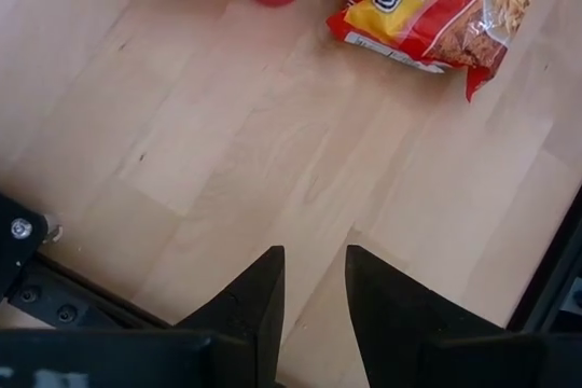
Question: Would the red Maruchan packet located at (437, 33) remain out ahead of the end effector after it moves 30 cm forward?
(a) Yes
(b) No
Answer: (b) No

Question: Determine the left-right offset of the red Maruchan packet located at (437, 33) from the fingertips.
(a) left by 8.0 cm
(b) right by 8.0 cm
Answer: (b) right by 8.0 cm

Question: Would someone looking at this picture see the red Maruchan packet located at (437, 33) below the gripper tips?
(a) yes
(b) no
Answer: (b) no

